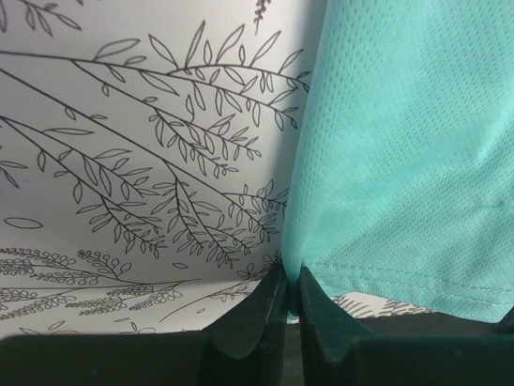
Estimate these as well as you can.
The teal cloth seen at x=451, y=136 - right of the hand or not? yes
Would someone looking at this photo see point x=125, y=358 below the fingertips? Yes.
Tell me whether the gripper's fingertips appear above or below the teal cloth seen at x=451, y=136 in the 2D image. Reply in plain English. The gripper's fingertips appear below the teal cloth seen at x=451, y=136 in the 2D image.
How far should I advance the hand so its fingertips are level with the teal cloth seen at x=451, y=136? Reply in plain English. The forward offset of the teal cloth seen at x=451, y=136 from the gripper's fingertips along the gripper's pointing direction is 13 mm.
